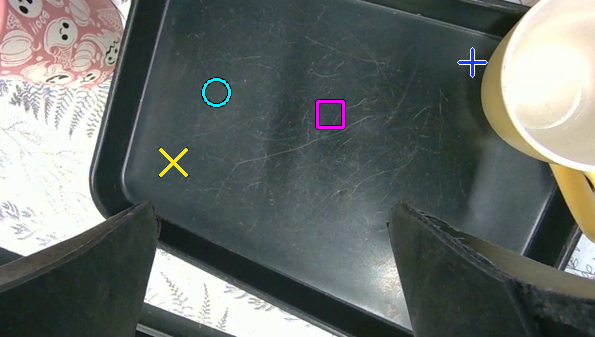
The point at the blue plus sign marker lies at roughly 10.7 inches from the camera.
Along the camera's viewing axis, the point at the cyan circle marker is 12.7 inches out.
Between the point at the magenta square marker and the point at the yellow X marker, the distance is 5.5 inches.
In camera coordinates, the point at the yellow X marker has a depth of 13.3 inches.
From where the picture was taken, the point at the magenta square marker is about 11.8 inches away.
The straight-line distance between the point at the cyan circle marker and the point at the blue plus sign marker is 7.4 inches.
